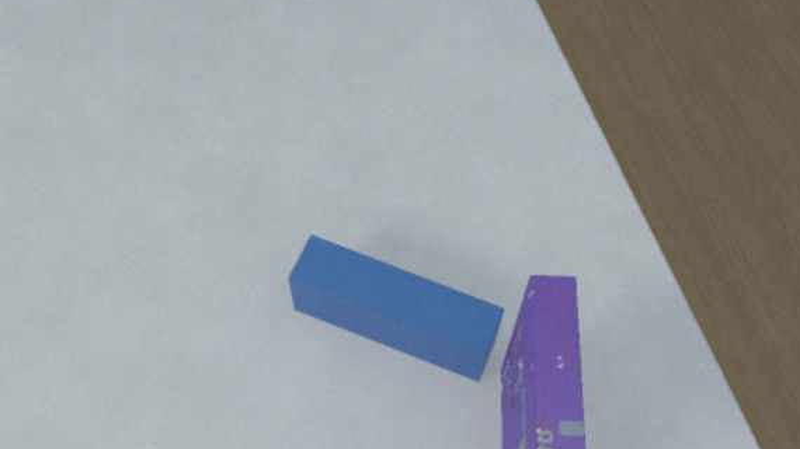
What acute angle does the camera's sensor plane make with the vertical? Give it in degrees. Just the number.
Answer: 61
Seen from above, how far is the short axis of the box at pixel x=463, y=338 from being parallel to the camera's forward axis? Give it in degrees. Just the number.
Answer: 23
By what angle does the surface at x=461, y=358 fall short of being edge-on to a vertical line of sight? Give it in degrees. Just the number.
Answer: 0
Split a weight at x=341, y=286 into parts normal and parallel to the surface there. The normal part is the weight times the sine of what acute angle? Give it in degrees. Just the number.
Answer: 90
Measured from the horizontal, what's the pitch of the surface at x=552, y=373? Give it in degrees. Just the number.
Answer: 0
